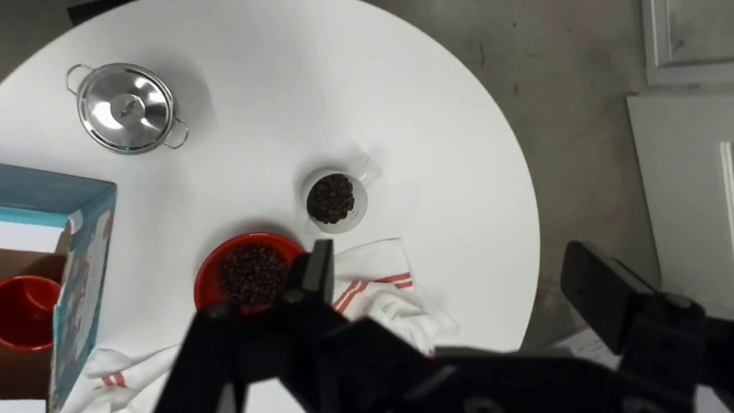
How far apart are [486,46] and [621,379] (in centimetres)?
151.7

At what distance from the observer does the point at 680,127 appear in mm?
1508

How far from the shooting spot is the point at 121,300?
58.6cm

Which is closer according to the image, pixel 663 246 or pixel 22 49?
pixel 22 49

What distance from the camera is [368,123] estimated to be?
620 millimetres

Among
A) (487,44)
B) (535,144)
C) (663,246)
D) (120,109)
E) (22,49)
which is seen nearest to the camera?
(120,109)

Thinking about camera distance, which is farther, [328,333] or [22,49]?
[22,49]

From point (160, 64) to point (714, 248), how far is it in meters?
1.961

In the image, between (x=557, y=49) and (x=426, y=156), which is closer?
(x=426, y=156)

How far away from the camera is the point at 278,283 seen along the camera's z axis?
2.065 feet

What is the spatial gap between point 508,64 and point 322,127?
1103mm

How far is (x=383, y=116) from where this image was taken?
625mm

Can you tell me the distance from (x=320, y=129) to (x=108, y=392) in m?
0.485

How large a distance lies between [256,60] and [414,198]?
30.7 cm

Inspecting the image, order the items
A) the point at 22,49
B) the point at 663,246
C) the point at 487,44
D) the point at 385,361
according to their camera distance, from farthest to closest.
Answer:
the point at 663,246 → the point at 487,44 → the point at 22,49 → the point at 385,361

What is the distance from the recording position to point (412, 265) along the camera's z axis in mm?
697

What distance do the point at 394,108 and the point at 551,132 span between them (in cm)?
117.2

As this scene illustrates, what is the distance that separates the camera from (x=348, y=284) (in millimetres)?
663

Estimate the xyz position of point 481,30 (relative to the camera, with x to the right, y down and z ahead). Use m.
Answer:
(0.387, -0.593, 1.417)

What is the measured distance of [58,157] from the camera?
520mm

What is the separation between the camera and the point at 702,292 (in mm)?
1758

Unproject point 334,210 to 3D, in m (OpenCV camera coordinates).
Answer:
(-0.045, 0.005, 0.583)

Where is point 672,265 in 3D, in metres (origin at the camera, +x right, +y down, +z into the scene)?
(1.342, 0.259, 1.844)
